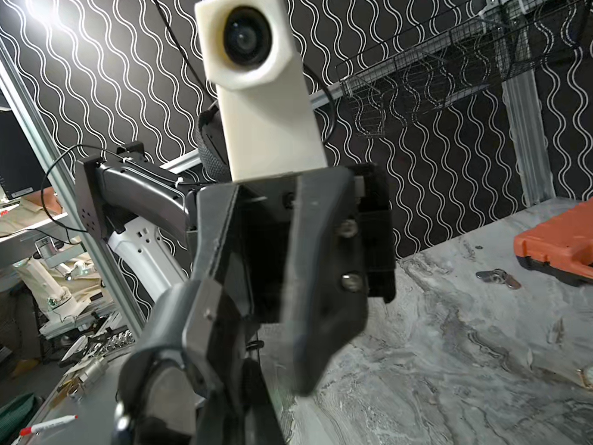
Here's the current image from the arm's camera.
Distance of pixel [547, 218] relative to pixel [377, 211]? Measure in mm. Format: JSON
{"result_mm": 724}
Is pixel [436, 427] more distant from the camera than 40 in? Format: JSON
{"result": false}
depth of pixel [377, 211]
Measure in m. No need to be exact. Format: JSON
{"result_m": 0.14}
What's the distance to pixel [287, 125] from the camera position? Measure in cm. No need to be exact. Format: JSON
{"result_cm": 13}
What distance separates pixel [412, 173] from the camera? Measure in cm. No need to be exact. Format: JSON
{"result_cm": 77}
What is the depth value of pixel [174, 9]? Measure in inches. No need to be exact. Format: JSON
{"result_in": 22}
